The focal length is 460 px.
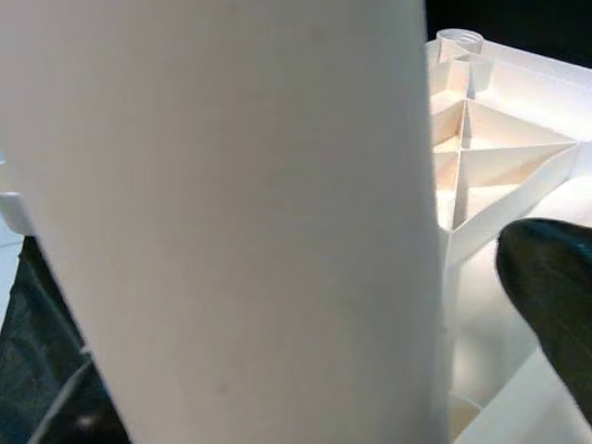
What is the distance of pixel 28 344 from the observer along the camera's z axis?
0.217 metres

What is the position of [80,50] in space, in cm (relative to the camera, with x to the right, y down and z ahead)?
(-2.0, -1.6, 4.2)

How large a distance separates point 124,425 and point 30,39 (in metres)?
0.048

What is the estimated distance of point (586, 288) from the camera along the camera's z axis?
0.217 feet

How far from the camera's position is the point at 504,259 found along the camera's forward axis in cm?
8.8

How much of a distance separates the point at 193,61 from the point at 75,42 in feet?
0.038

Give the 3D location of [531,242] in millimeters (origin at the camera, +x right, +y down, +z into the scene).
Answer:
(40, 3, 75)

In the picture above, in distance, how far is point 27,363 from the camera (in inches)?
8.30

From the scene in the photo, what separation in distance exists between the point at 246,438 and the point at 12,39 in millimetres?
52

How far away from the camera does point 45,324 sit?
0.741 feet

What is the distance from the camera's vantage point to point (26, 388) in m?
0.202

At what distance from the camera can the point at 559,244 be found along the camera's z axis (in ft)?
0.228

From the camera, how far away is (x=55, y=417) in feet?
0.199

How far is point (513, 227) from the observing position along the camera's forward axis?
0.103m

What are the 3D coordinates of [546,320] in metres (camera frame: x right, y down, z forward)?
(0.042, 0.017, 0.074)
